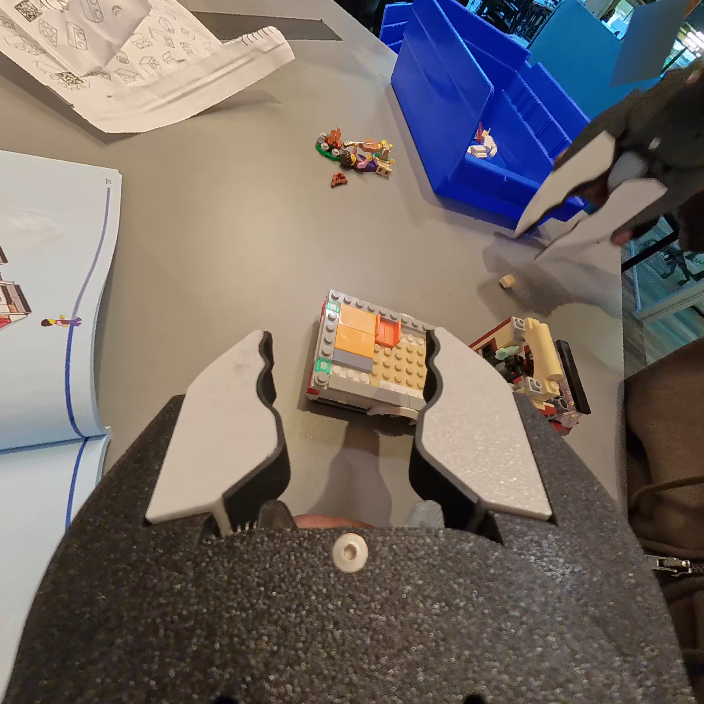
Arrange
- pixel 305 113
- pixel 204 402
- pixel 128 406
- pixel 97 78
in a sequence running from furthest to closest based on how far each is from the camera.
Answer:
pixel 305 113 > pixel 97 78 > pixel 128 406 > pixel 204 402

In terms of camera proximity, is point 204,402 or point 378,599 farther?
point 204,402

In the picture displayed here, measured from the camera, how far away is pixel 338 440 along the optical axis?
0.548ft

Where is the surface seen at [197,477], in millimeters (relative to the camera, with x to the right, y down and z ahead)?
(-34, 28, 65)

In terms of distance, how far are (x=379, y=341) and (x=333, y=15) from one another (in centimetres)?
63.8

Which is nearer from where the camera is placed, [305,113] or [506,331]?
[506,331]

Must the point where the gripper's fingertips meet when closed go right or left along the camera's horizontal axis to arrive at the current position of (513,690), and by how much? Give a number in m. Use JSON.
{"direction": "right", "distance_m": 0.021}

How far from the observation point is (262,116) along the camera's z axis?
283mm

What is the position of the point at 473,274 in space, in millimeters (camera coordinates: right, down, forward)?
(124, -79, 299)

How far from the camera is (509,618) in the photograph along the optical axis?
0.043 m

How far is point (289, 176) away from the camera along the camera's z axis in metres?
0.257

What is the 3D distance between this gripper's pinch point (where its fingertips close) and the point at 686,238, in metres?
0.418

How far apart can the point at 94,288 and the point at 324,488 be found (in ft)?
0.463

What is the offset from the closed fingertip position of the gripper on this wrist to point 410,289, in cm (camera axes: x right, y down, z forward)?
(5.0, -4.4, 10.8)

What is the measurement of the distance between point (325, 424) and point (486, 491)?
0.376 feet

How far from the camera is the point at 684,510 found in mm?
201

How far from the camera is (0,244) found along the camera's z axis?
13.5cm

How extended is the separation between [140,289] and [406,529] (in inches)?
7.10

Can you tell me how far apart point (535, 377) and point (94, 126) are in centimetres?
32.4

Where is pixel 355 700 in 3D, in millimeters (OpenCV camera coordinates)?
(0, 43, 36)

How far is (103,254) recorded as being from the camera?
0.496 ft

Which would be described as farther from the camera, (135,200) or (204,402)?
(135,200)

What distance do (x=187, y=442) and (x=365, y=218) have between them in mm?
252

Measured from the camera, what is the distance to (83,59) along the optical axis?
0.668 ft

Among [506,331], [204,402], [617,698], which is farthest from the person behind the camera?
[506,331]

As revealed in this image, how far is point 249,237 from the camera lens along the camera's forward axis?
8.26 inches

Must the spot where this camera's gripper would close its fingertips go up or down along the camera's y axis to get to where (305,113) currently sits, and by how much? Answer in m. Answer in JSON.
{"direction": "up", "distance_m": 0.245}
